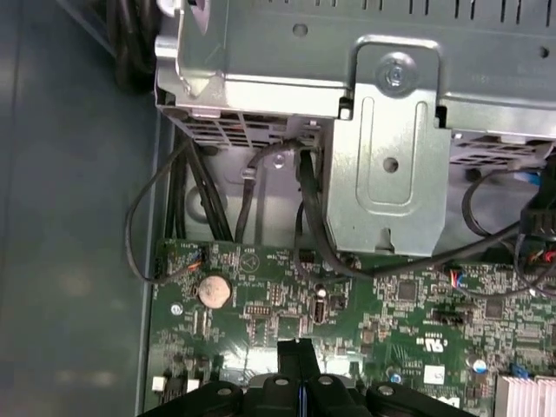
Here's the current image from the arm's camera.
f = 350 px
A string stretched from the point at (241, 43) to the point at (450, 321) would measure 204 millimetres.
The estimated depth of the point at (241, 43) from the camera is 137 millimetres.
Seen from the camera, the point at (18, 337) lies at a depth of 108 millimetres.
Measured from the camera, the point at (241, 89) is 140 millimetres away.
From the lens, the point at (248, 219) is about 234 millimetres away.
